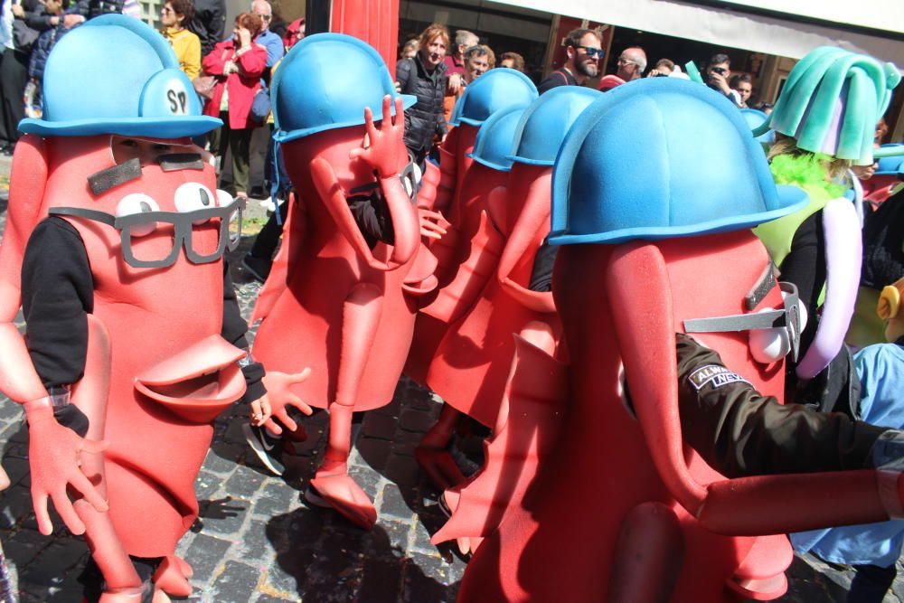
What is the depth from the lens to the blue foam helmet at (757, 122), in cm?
342.0
